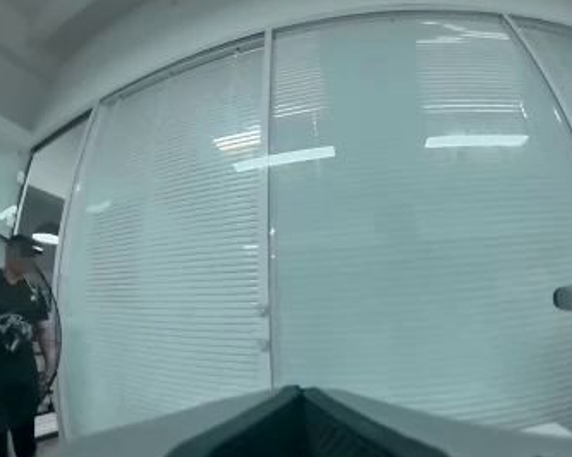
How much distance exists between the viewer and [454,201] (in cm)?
65.0

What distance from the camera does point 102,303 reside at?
91.4cm

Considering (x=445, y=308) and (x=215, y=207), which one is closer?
(x=445, y=308)

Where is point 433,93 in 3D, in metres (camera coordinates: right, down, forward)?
(0.495, -0.478, 0.772)

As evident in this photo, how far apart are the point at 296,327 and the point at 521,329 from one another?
2.022 ft

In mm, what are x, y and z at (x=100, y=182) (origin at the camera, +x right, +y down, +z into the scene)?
(-901, -238, 1136)

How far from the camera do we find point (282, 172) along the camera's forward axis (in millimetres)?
831

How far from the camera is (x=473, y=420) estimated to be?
1.501ft

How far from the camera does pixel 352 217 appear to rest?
72.2 centimetres

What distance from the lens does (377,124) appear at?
79.3cm

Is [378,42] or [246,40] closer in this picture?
[378,42]

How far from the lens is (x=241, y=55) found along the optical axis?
1109 millimetres

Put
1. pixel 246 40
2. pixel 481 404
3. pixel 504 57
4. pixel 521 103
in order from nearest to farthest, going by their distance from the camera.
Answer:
pixel 481 404
pixel 521 103
pixel 504 57
pixel 246 40

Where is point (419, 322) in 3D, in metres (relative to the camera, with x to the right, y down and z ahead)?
(0.343, 0.237, 0.585)

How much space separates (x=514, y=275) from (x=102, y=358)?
1437mm

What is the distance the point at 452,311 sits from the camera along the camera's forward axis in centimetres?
56.6

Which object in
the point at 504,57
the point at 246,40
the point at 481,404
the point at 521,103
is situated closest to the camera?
the point at 481,404

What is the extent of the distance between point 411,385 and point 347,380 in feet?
0.547

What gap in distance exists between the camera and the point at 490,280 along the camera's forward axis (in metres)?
0.557

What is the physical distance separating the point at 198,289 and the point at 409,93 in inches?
37.90

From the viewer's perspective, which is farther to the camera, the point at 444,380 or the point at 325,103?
the point at 325,103

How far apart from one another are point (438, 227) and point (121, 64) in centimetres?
196.5

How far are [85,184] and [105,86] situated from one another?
68.3 cm
